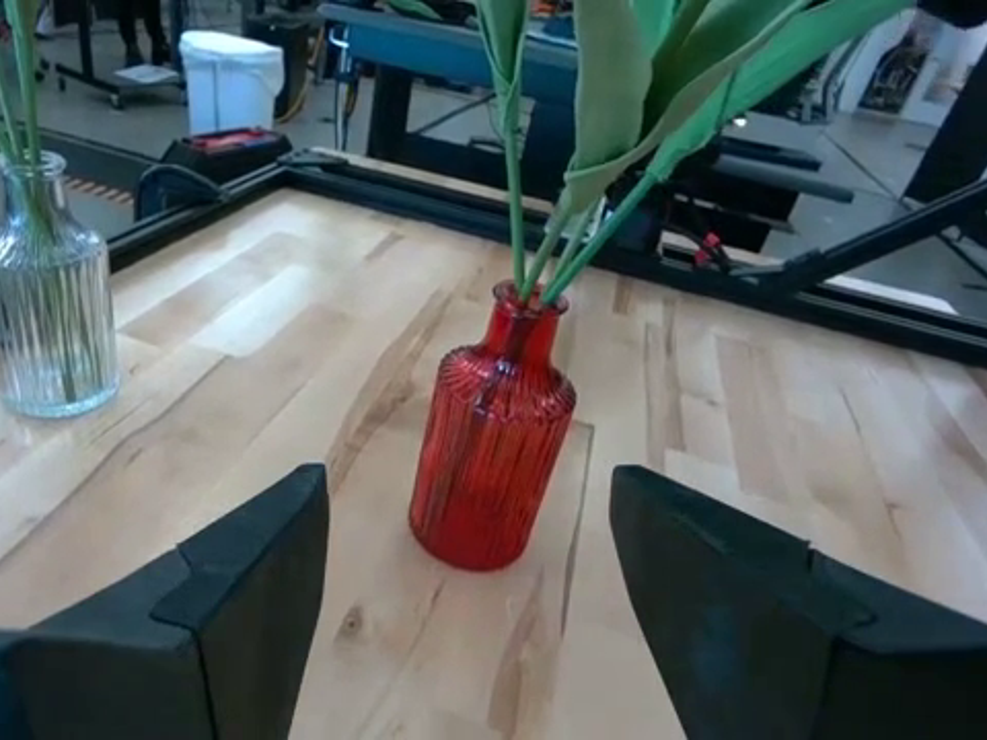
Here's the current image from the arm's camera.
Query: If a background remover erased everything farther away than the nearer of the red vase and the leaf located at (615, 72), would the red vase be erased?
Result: yes
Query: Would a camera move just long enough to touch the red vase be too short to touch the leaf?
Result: no
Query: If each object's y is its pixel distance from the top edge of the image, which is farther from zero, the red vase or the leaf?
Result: the red vase
